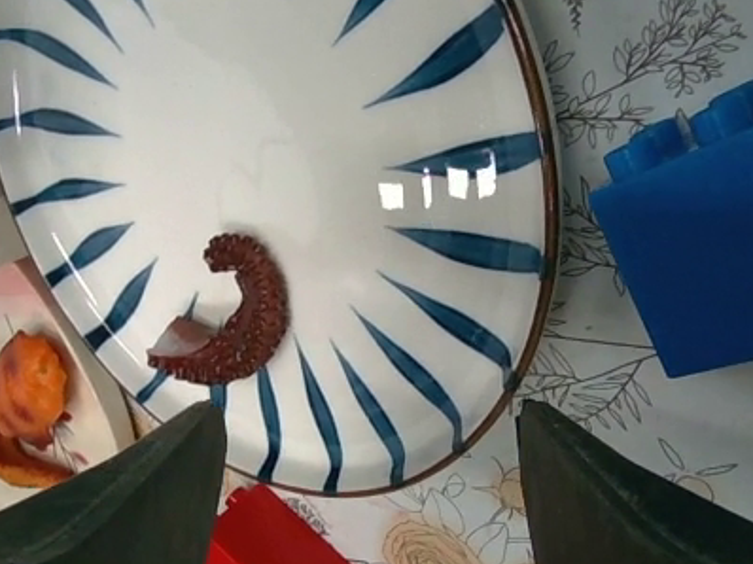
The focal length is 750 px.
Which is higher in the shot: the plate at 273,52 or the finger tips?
The plate at 273,52.
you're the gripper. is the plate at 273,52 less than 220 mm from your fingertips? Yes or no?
Yes.
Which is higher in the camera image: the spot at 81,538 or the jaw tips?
The jaw tips.
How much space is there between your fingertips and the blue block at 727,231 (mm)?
Around 74 mm.
